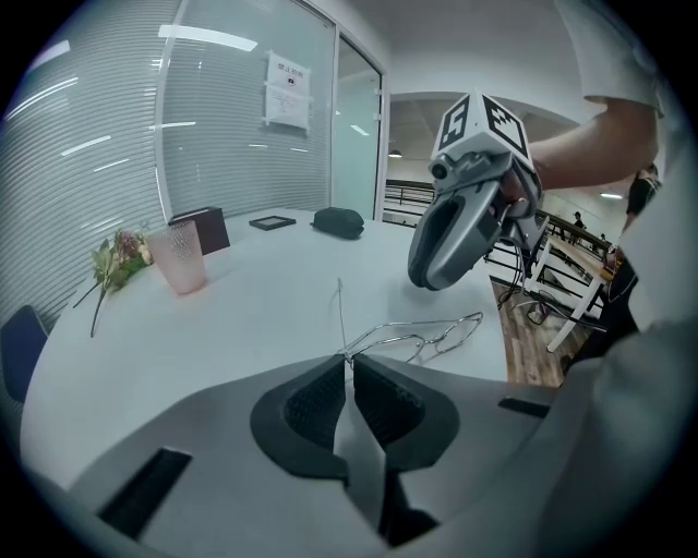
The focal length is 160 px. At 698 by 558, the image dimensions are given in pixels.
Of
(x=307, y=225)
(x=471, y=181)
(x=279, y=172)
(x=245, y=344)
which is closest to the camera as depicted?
(x=471, y=181)

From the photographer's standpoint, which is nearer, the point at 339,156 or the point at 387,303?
the point at 387,303

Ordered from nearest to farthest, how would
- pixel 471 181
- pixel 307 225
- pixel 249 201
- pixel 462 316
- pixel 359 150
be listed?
pixel 471 181 < pixel 462 316 < pixel 307 225 < pixel 249 201 < pixel 359 150

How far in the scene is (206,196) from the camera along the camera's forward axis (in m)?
0.58

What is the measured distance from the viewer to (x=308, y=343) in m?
0.15

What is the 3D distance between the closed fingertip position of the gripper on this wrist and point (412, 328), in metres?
0.08

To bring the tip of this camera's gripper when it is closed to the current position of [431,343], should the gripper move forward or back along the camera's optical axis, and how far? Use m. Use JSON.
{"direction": "forward", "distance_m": 0.037}

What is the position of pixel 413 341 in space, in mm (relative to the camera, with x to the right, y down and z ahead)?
(64, 64, 150)

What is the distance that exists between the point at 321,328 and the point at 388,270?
0.16m

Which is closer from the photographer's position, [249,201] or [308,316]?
[308,316]

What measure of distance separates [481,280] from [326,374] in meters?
0.31

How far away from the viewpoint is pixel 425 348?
143mm

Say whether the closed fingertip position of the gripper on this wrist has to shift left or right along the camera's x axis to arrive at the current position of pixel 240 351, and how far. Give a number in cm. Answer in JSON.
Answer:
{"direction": "left", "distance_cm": 11.0}

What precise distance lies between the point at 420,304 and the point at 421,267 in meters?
0.07

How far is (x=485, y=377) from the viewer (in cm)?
10.8

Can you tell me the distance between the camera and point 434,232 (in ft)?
0.52

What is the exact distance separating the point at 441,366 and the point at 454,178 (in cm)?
18.2

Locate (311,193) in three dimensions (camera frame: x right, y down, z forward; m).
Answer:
(-0.278, -0.620, 1.130)

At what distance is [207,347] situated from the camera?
129 millimetres

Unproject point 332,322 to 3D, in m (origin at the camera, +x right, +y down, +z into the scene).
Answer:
(-0.018, 0.049, 0.172)

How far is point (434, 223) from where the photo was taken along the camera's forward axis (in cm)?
15.9

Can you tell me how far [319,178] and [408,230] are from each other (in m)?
0.96

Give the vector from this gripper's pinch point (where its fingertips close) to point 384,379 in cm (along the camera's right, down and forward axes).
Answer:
(1.0, 0.0, -3.4)

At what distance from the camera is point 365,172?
1.71m

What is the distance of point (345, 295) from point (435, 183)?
6.89 inches

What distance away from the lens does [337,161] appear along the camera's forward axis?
4.026ft
